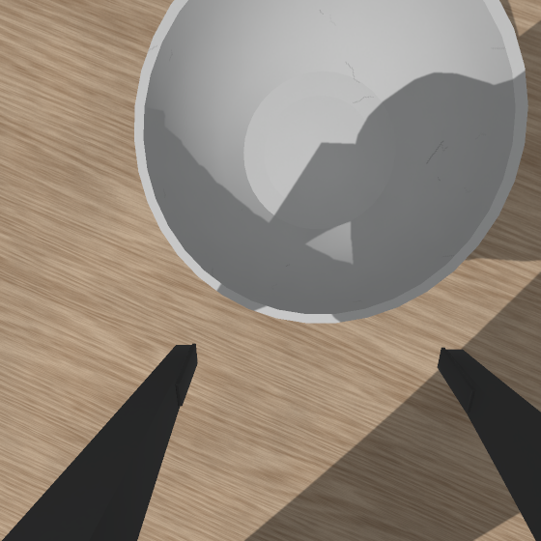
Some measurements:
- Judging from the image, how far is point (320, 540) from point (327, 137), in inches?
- Around 7.7 inches
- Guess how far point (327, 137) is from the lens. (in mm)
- Around 138 millimeters
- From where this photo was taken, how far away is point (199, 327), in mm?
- Around 168 millimeters
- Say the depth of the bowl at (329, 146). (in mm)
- Around 138 millimeters
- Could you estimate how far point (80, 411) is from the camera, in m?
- Around 0.188 meters
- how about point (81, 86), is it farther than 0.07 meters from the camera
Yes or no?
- Yes
